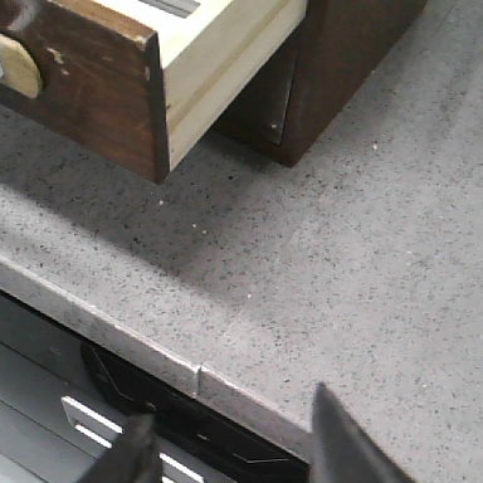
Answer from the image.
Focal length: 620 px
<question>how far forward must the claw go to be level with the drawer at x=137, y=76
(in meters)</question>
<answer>0.151</answer>
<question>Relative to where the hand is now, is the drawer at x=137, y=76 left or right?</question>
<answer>left</answer>
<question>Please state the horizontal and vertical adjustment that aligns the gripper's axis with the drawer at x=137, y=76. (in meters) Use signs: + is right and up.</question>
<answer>(-0.038, 0.063)</answer>
